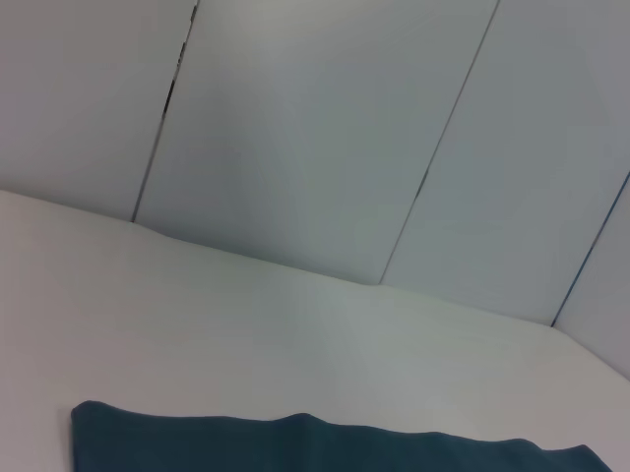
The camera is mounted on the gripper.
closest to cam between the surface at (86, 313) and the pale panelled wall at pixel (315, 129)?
The surface at (86, 313), I think.
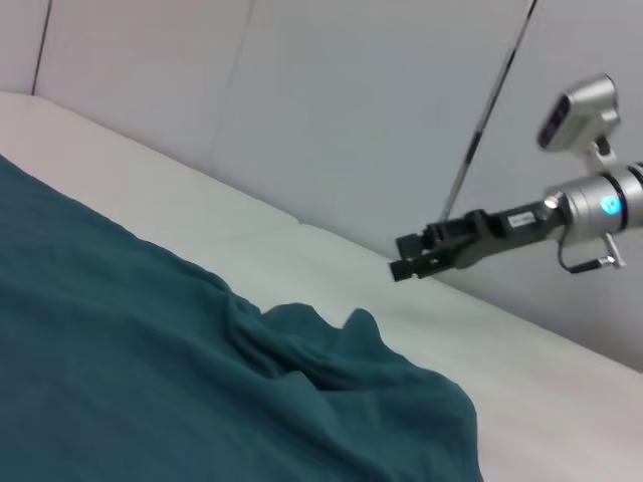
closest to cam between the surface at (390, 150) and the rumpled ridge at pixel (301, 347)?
The rumpled ridge at pixel (301, 347), I think.
